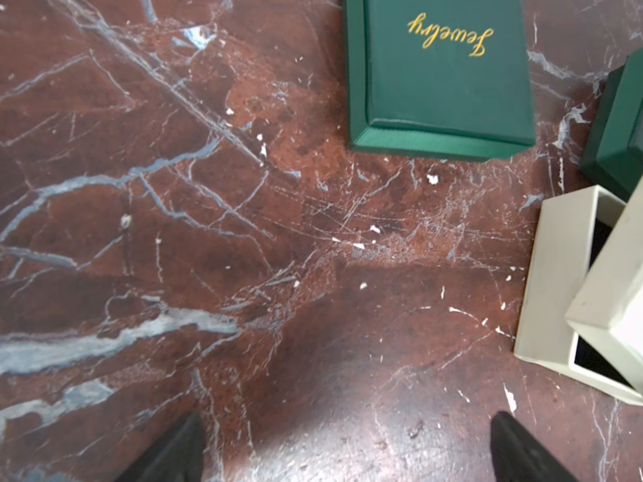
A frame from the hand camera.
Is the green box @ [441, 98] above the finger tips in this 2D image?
yes
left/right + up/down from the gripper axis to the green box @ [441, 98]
right: 3.8 centimeters, then up: 7.3 centimeters
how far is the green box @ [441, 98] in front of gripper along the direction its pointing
about 8.8 centimeters
